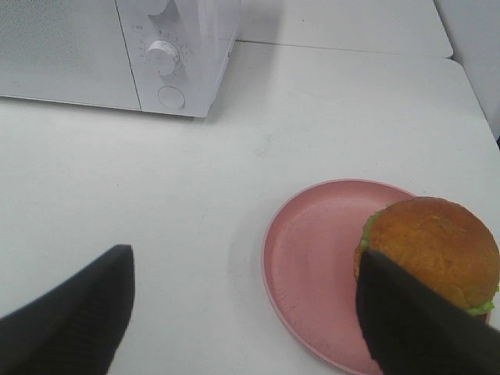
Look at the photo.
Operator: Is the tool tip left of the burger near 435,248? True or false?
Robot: True.
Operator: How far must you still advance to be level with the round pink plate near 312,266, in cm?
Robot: Around 22.4 centimeters to go.
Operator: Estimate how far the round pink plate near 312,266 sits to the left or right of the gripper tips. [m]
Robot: From here, 0.065 meters to the right.
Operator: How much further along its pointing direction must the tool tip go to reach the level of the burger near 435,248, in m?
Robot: 0.154 meters more.
